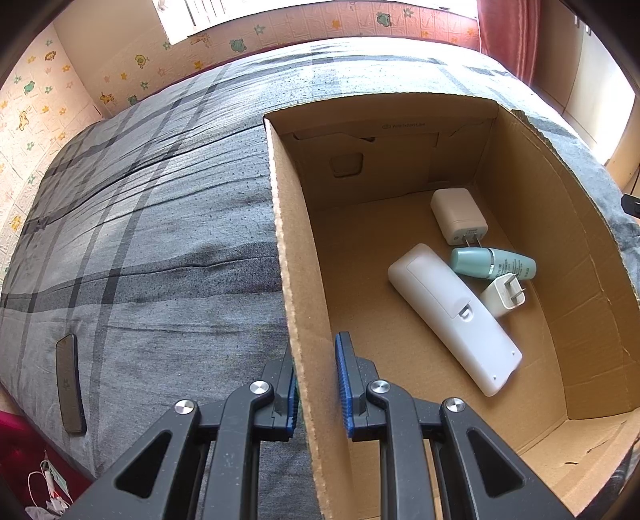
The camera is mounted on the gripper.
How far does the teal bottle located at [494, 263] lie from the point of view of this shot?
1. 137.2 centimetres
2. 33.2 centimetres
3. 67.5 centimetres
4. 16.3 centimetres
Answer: 4.
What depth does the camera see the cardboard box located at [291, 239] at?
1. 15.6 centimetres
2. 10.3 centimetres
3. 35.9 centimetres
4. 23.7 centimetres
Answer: 2.
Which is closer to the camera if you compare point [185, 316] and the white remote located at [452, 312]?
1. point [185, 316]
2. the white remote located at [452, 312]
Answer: 2.
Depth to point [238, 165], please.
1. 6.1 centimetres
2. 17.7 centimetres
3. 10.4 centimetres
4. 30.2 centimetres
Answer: 4.
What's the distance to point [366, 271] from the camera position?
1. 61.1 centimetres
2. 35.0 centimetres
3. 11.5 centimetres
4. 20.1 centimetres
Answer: 4.
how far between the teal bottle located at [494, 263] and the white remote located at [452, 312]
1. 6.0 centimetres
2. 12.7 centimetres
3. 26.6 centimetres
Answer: 1.
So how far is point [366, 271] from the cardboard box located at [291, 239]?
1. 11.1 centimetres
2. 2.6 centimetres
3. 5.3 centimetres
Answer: 1.
